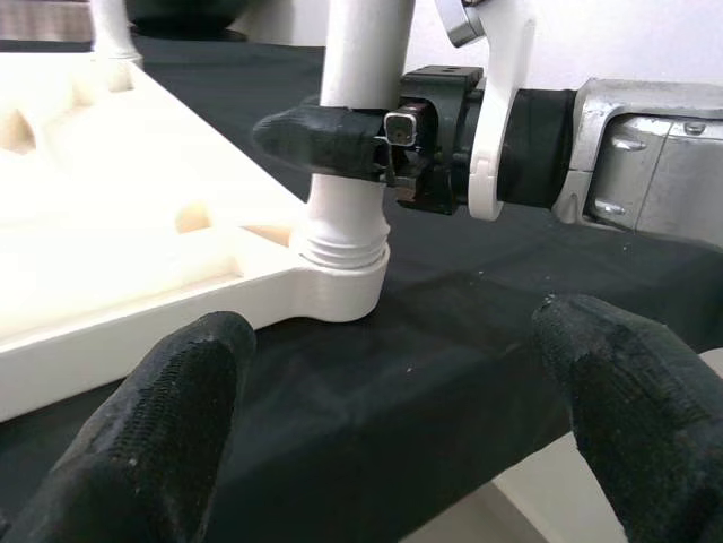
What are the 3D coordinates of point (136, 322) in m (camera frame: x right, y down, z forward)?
(-0.097, 0.022, 0.197)

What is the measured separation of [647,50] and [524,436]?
51.6cm

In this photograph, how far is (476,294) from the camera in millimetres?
309

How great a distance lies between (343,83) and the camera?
197 millimetres

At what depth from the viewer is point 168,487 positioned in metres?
0.062

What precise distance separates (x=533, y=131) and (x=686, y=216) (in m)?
0.061

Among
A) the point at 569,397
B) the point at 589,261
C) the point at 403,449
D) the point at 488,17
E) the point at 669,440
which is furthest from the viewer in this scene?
the point at 589,261

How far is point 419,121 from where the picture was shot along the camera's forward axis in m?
0.181

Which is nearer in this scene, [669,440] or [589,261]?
[669,440]

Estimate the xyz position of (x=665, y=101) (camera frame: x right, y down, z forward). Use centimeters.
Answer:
(10.2, -5.7, 15.5)

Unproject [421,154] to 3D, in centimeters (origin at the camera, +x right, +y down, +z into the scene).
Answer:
(2.4, -4.8, 19.1)

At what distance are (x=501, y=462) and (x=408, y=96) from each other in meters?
0.204

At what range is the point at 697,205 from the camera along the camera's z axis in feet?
0.517

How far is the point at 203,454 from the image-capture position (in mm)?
73

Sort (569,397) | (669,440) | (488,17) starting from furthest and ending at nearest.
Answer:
(488,17)
(569,397)
(669,440)

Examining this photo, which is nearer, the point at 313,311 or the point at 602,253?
the point at 313,311

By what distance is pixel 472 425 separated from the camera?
244 mm

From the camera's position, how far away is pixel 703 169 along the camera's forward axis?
0.153 metres

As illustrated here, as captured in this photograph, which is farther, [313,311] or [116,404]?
[313,311]

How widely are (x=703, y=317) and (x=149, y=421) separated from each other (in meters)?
0.414

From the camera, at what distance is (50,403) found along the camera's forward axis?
194 mm

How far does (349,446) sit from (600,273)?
9.61 inches

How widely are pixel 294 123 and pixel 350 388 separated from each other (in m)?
0.129
